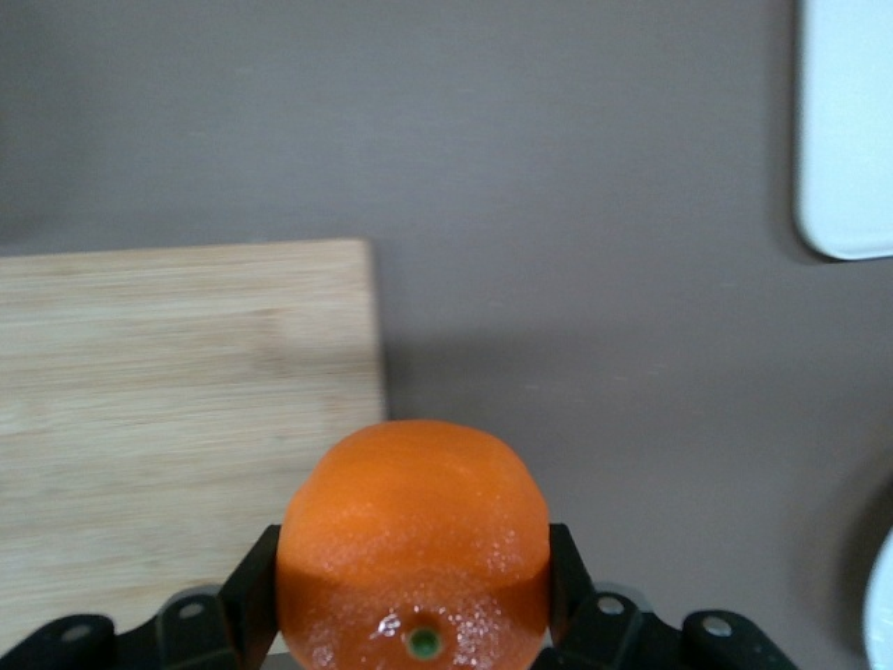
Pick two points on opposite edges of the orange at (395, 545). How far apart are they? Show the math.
Real size: about 6.6 cm
Opposite edges: (279, 545), (547, 545)
Size in the image = 547 - 279 = 268 px
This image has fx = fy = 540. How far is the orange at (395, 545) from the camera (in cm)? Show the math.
Depth = focal length * real size / size in the image = 540 * 6.6 / 268 = 13.3 cm
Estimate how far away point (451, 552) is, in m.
0.12
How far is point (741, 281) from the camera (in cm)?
32.8
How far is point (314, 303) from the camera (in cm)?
28.8
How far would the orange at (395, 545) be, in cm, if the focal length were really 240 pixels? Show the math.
Depth = focal length * real size / size in the image = 240 * 6.6 / 268 = 5.9 cm
